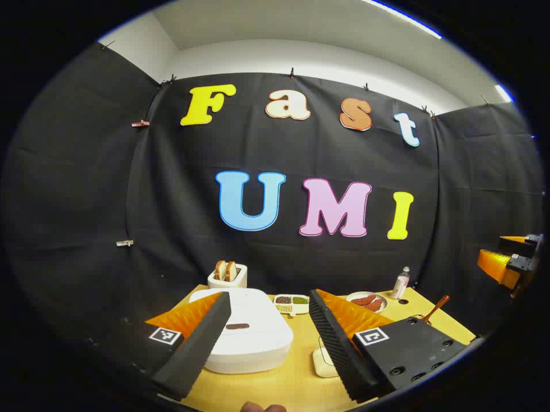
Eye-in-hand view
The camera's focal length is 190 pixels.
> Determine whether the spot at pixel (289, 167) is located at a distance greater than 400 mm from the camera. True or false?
true
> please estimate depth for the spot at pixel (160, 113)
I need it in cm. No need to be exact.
Looks like 81 cm.
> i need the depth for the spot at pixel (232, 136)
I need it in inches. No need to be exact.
Maybe 33 in.
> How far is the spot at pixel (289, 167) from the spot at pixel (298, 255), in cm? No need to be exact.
About 47 cm.
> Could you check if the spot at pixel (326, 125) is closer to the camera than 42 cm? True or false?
false
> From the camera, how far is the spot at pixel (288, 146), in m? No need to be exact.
Roughly 0.84 m from the viewpoint.
